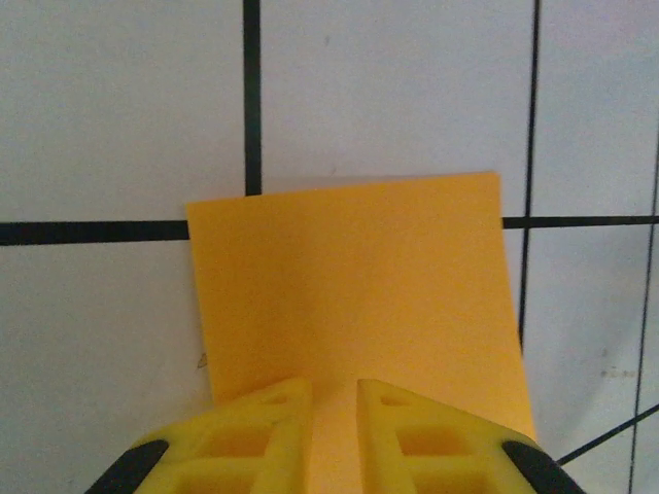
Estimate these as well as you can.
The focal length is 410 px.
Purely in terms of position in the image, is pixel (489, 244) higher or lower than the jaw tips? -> higher
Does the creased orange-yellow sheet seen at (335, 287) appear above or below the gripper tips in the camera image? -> above
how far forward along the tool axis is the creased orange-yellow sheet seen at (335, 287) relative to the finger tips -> 1.8 cm
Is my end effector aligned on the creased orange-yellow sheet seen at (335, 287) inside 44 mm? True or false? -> true
